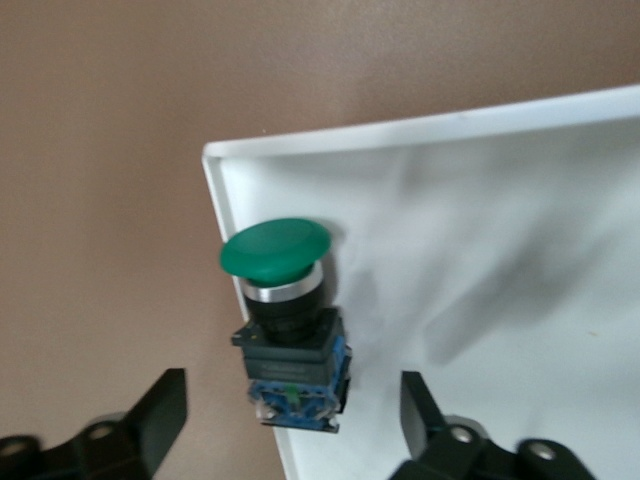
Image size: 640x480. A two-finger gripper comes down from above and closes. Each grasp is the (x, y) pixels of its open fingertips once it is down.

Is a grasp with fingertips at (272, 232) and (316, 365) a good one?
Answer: No

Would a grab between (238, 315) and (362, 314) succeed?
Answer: Yes

